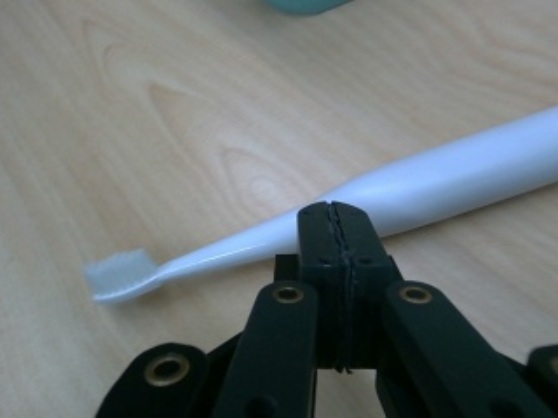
Where in the image do you see the toothbrush, and how far from the camera (in millimeters)? Write "unknown" for anything that's not in the picture. -> (494, 157), 121 mm
